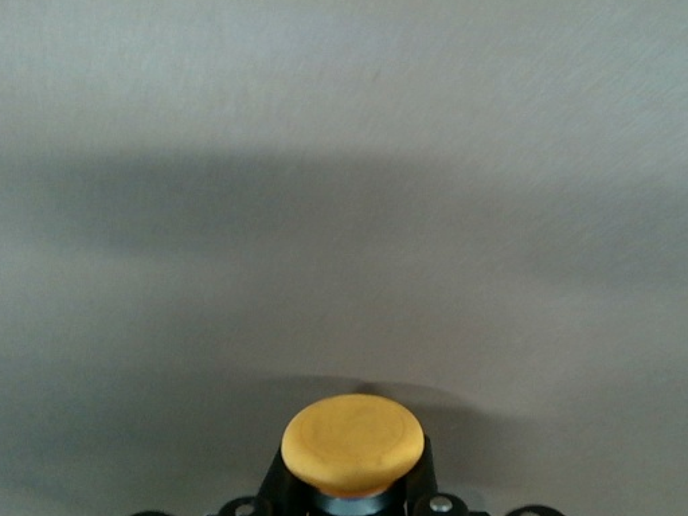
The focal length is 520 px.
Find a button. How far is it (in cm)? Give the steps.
Location: (354, 445)
Edge pixels: (281, 446), (423, 446)
Size in the image = 423 - 281 = 142 px
True size: about 4.0 cm
Distance from the camera = focal length * true size / size in the image = 520 * 4.0 / 142 = 14.6 cm
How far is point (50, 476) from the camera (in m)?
0.204
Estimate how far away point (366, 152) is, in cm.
15.7
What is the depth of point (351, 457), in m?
0.139
